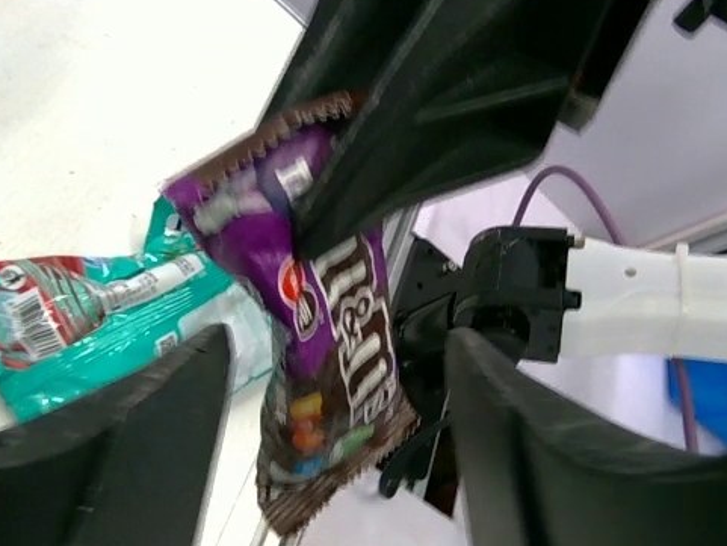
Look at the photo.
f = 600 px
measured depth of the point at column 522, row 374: 10.7 cm
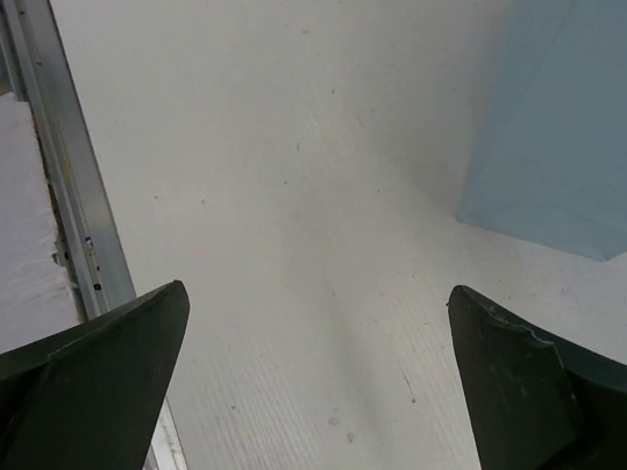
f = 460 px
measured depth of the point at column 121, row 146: 38.3 cm
